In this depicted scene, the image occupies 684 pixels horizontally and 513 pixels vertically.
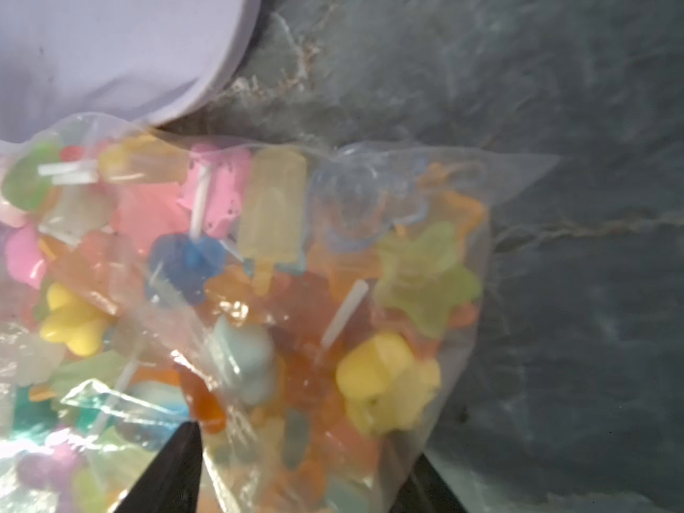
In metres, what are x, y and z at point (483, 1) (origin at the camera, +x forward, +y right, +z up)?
(0.072, 0.026, 0.046)

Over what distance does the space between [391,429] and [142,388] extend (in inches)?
2.74

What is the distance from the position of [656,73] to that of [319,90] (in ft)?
0.200

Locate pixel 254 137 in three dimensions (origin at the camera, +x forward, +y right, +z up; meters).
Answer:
(0.092, -0.024, 0.030)

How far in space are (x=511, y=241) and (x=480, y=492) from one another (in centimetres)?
6.5

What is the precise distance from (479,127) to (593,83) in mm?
19

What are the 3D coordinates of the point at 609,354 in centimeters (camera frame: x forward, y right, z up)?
(8.5, 5.4, -1.9)

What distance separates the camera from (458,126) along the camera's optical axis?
8.0 centimetres

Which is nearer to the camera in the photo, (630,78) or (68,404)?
(630,78)

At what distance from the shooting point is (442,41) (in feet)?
0.248

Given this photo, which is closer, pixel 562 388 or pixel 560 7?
pixel 560 7

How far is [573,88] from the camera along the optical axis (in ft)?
0.241

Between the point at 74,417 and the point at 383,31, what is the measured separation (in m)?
0.135

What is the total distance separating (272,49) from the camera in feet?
0.274

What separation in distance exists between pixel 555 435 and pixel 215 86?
0.362 ft

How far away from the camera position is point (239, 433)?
86mm

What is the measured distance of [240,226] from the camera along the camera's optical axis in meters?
0.088

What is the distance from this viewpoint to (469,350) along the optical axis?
0.093 metres

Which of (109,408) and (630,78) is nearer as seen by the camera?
(630,78)

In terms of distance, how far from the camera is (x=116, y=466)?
105mm

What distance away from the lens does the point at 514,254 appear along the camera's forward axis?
0.278 ft
